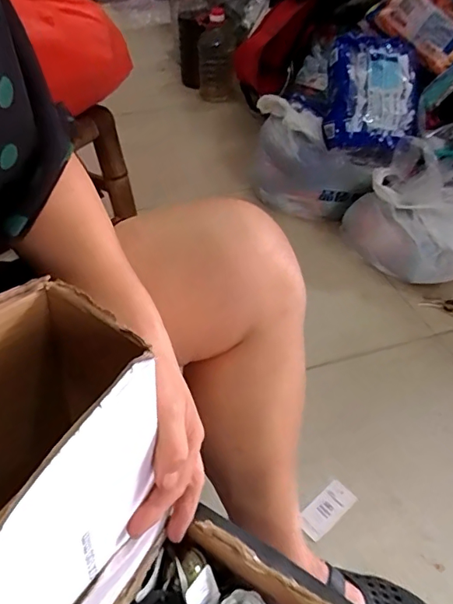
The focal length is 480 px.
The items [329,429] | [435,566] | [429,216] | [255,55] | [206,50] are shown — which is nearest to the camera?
[435,566]

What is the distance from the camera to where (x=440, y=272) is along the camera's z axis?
93.8 centimetres

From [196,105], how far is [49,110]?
158.0 centimetres

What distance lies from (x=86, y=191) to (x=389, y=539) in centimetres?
58.1

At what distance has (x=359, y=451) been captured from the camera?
76.2 cm

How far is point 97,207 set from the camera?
378 mm

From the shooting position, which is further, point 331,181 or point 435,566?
point 331,181

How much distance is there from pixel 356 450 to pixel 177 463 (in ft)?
1.71

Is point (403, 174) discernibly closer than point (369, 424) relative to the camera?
No

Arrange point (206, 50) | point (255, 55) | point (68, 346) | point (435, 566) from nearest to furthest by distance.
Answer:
point (68, 346), point (435, 566), point (255, 55), point (206, 50)

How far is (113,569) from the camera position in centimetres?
32.4

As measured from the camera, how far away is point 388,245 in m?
1.01

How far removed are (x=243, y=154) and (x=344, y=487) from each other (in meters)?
1.20

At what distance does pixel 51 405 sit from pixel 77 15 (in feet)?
2.06

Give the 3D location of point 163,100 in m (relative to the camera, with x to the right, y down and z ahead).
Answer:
(-0.246, -0.782, 1.873)

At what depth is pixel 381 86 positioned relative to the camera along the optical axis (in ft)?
3.07

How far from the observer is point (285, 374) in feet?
1.46

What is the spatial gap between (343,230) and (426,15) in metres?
0.45

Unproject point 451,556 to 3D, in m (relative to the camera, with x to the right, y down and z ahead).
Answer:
(0.290, 0.329, 0.624)

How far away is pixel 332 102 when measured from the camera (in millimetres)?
981

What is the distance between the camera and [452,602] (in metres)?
0.59

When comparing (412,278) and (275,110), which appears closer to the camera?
(412,278)

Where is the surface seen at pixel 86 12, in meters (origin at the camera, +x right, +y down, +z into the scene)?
(-0.208, -0.431, 0.721)
